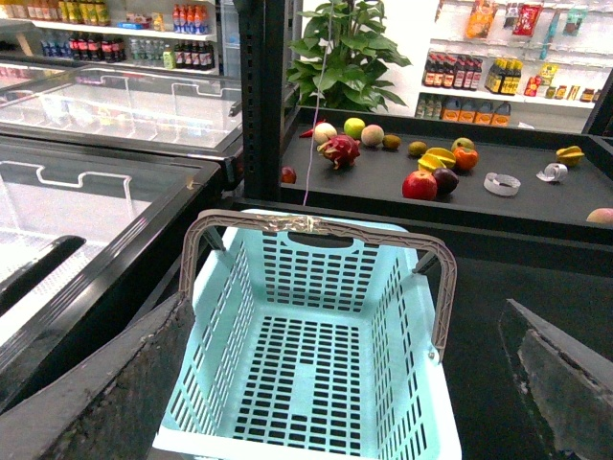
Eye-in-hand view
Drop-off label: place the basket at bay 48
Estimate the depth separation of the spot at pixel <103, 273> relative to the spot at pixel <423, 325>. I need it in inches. 4.0 in
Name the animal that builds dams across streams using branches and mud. beaver
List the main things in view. basket, fruit, bottles, shelves, black counter, leafy plant
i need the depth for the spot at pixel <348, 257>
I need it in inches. 25.7 in
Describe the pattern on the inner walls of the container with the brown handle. rows of small slots
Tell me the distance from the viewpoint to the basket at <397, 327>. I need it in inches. 21.1 in
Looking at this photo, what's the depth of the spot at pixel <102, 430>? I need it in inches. 2.6 in
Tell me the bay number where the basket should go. bay 48
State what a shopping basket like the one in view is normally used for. carrying groceries
